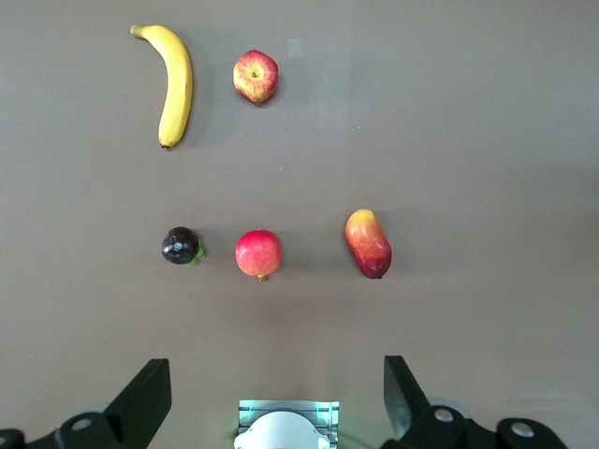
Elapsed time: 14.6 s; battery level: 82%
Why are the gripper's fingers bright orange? They are black, not orange.
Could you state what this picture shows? The picture shows a few fruits and a small dark, glossy item spread out on a grey surface in front of a black gripper.
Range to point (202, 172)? 62.0 centimeters
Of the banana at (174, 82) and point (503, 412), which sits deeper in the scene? point (503, 412)
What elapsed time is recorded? The recorded elapsed time is 14.6 s.
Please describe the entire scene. Several pieces of produce are laid out separately on a plain grey surface, including a banana, a red and yellow apple, a red pomegranate-like fruit, a red and yellow mango-like fruit and a small dark, glossy item with a green stem. Two black gripper fingers and a white, rounded part are visible along the bottom edge.
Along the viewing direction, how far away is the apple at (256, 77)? 54.7 centimeters
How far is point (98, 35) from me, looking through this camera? 56.8 centimeters
